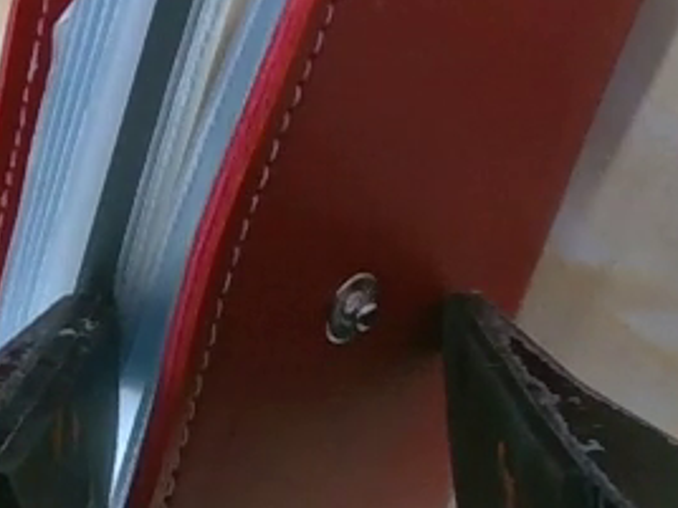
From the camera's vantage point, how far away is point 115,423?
138mm

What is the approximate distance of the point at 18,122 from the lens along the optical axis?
13.8 centimetres

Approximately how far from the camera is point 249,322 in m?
0.118

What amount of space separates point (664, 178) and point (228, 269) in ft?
0.248

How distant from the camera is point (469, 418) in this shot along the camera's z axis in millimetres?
129

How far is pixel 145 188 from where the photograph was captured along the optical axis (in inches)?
5.35

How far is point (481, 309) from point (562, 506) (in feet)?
0.169

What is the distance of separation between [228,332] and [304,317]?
0.038 ft

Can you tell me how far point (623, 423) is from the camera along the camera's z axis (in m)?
0.100

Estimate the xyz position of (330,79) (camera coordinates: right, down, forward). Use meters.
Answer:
(-0.001, -0.018, 0.110)

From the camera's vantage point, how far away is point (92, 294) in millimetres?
140

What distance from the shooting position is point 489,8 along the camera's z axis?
125mm

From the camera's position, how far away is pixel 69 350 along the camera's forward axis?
118mm

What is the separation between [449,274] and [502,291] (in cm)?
1.7

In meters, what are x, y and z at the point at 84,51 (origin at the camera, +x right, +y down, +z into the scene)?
(-0.032, -0.025, 0.135)

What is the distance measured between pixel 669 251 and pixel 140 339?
3.01 inches

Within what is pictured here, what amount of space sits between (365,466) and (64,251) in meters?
0.049

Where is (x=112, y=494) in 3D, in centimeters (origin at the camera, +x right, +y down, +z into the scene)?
(-2.8, 2.9, 13.5)
